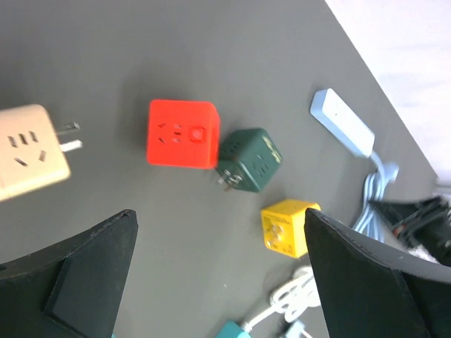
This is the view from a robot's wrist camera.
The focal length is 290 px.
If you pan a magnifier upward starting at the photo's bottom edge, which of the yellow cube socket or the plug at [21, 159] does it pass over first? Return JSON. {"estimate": "the yellow cube socket"}
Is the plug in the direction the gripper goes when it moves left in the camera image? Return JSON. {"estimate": "yes"}
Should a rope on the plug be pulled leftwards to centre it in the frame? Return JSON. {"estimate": "no"}
